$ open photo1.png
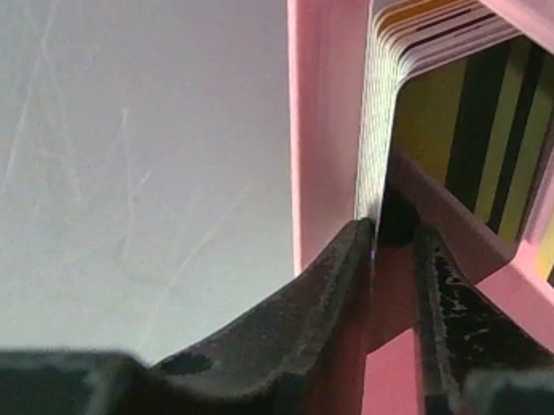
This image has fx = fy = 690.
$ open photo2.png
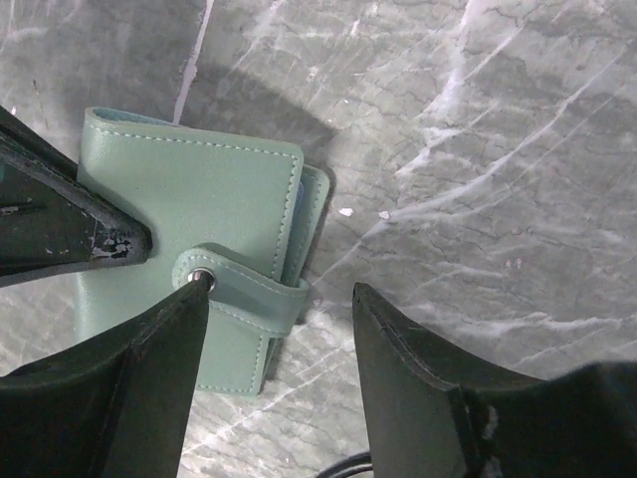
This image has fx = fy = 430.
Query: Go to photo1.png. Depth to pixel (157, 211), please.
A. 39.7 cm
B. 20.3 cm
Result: B
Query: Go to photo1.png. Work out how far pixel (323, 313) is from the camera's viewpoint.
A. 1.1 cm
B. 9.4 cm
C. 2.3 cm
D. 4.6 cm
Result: B
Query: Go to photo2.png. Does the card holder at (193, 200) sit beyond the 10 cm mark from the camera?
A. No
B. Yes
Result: B
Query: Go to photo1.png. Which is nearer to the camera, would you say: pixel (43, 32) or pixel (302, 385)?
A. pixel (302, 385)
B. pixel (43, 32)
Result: A
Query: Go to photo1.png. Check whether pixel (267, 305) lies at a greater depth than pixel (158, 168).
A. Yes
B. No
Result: B
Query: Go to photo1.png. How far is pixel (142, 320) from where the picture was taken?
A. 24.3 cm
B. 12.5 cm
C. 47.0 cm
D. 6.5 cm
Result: A
